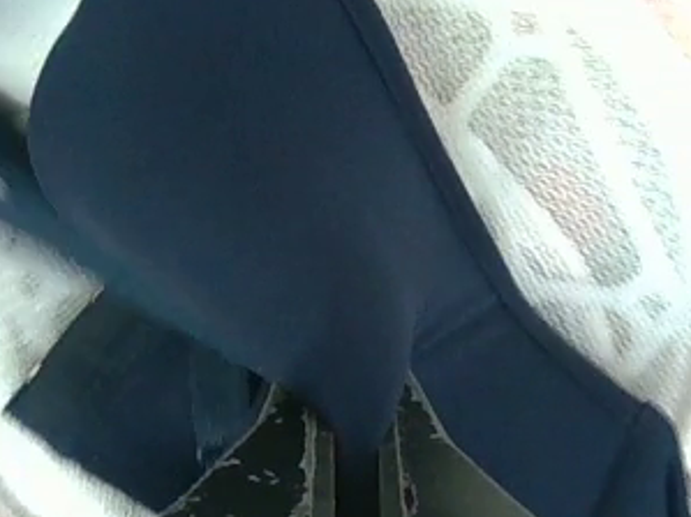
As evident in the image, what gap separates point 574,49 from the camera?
149 millimetres

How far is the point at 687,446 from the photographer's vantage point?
158 mm

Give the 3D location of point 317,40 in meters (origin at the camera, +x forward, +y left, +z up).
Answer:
(0.151, 0.005, 0.036)

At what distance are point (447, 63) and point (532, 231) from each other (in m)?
0.033

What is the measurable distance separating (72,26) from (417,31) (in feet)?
0.204

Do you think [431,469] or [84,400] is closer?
[431,469]

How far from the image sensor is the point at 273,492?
3.63 inches

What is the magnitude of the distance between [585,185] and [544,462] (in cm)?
4.8

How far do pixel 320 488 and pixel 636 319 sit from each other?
3.25 inches

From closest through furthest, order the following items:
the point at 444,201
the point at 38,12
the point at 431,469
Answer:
1. the point at 431,469
2. the point at 444,201
3. the point at 38,12

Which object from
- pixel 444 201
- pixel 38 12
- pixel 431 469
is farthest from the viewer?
pixel 38 12

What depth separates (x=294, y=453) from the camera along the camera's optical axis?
10.4 cm

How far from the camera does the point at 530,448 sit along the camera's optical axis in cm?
14.4

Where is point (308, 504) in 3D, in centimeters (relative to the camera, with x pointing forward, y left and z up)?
(9.0, 0.4, -2.5)

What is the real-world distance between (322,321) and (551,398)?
0.047 m

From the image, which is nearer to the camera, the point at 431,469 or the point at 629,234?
the point at 431,469

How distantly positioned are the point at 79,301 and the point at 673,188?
0.362ft

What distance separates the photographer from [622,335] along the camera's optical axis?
0.158m

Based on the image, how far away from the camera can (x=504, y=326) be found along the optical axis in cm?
14.9

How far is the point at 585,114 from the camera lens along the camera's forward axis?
0.152 metres

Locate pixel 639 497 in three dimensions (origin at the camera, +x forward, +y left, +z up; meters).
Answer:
(0.148, -0.049, -0.040)

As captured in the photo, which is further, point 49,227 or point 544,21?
point 49,227

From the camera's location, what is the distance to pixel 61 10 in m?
0.168
